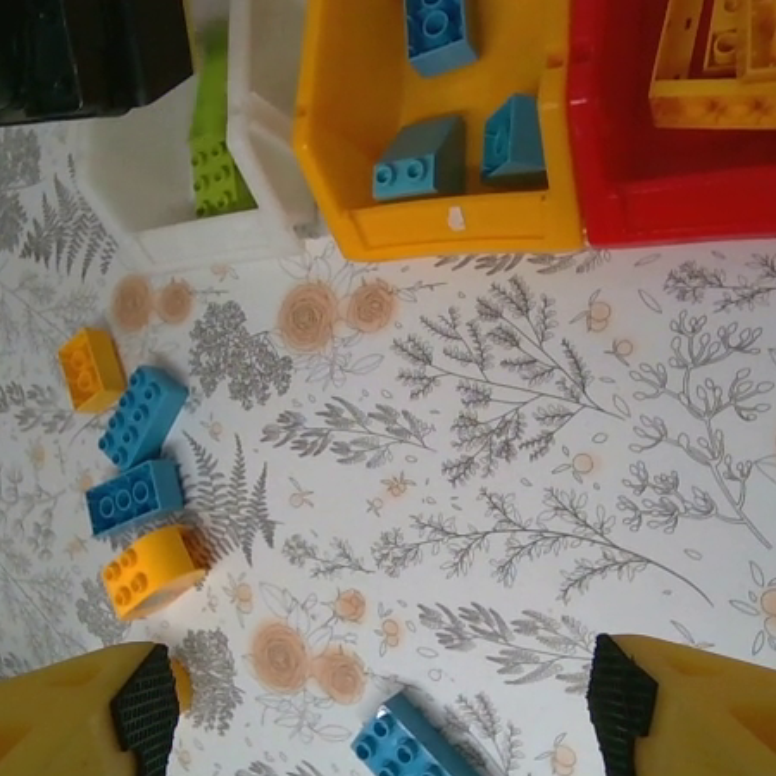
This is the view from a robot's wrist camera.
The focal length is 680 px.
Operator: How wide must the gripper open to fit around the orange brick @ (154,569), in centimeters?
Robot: 5.3
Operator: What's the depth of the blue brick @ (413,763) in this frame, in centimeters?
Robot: 31.9
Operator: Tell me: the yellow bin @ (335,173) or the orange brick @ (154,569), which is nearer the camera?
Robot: yellow bin
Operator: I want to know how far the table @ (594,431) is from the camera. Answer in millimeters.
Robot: 305
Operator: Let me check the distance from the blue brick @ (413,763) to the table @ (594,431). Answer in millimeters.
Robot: 178
